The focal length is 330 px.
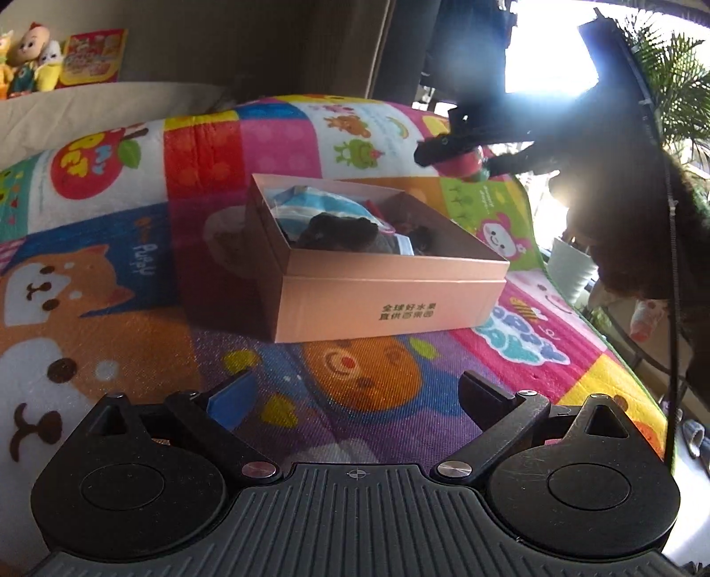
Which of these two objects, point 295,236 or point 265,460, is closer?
point 265,460

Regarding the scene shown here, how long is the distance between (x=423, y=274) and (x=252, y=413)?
14.7 centimetres

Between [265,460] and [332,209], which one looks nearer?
[265,460]

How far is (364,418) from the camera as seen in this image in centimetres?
17.9

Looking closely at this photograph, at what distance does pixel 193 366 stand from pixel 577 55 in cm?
248.3

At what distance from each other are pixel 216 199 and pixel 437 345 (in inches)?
11.60

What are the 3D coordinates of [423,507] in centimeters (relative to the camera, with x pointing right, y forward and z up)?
(1.2, 5.0, -3.9)

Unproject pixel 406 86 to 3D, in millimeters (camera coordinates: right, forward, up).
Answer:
(170, 944, 688)

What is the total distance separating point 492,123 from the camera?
0.553 feet

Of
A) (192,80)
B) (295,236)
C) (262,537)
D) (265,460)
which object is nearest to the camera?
(262,537)

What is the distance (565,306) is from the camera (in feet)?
1.394

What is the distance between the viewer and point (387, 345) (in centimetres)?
24.3

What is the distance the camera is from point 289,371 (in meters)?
0.197

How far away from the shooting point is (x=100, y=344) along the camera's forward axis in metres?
0.166

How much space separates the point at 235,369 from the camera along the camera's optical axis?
186mm

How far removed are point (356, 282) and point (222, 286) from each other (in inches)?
4.75

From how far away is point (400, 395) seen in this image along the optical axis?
0.201 m

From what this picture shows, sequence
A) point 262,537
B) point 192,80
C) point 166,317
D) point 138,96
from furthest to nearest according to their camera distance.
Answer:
1. point 192,80
2. point 138,96
3. point 166,317
4. point 262,537

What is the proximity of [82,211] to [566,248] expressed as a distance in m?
1.849

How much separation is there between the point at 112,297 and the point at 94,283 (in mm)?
33

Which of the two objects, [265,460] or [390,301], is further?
[390,301]

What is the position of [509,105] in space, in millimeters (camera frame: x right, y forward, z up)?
(90, 156, 109)

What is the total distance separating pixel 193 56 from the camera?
822mm
